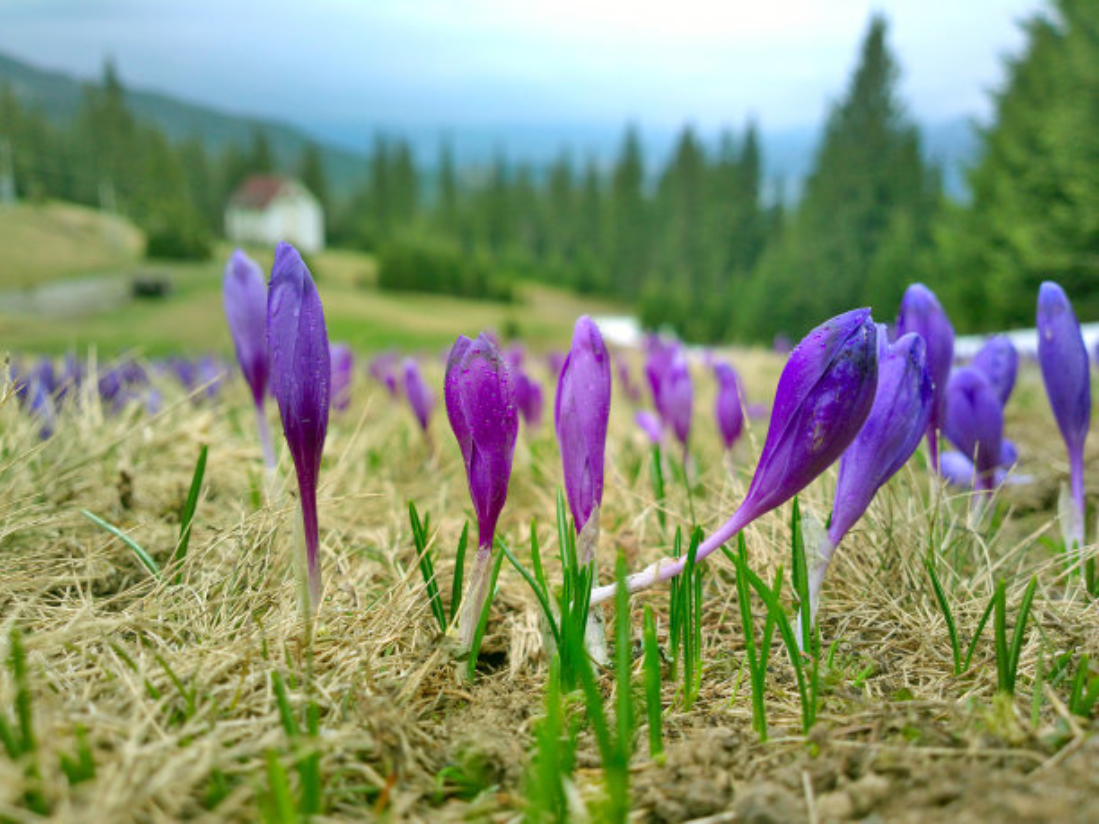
**Give me a length estimate for the green grass blade located at column 622, row 659. Round it.**
approximately 5 cm

**Depth reading at the clump of grass located at column 749, row 632? Round it.**
approximately 31 cm

**The purple crocus flower located at column 300, row 386 and the flower stem located at column 677, row 564: which is the larger item?**
the purple crocus flower

**Between the purple crocus flower located at column 300, row 386 and the green grass blade located at column 622, row 659, which is further from where the shot was taken?**
the purple crocus flower

**How much does the clump of grass located at column 749, row 632 measure along its longest side? Round it.**
approximately 5 cm

